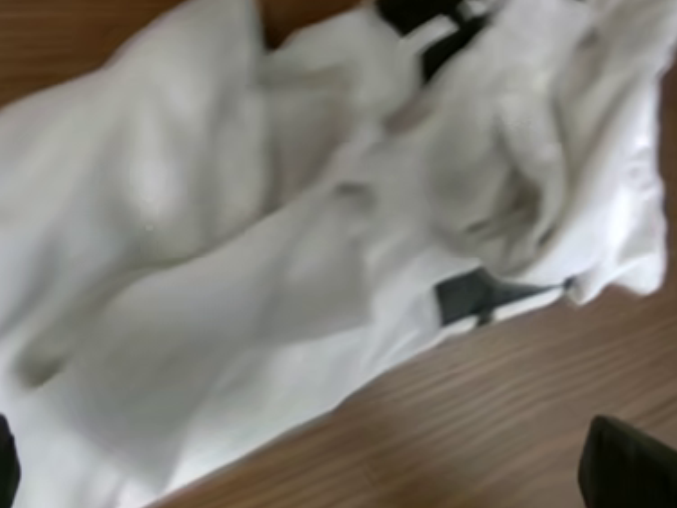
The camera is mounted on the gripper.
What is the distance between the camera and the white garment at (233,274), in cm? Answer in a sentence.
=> The depth of the white garment at (233,274) is 21.3 centimetres.
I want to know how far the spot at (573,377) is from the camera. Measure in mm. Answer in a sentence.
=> The spot at (573,377) lies at roughly 366 millimetres from the camera.
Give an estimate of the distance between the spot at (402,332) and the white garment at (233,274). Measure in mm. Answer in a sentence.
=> The vector from the spot at (402,332) to the white garment at (233,274) has a length of 87 millimetres.
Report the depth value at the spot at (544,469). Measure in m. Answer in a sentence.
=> The camera is separated from the spot at (544,469) by 0.374 metres.
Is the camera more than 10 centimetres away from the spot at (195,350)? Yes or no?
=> yes
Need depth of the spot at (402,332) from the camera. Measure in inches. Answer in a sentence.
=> Seen from the camera, the spot at (402,332) lies at a depth of 10.3 inches.
